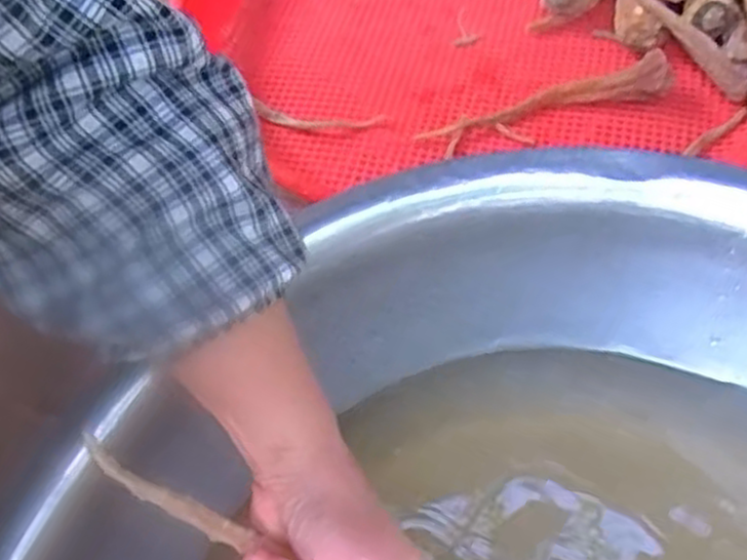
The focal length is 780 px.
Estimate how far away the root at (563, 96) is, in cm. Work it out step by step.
Edges: (420, 144), (665, 54)
Real size ≈ 20.0 cm
Size in the image = √((665 − 420)² + (144 − 54)²) = 261 px
Distance = focal length × real size / size in the image = 780 × 20.0 / 261 = 59.8 cm
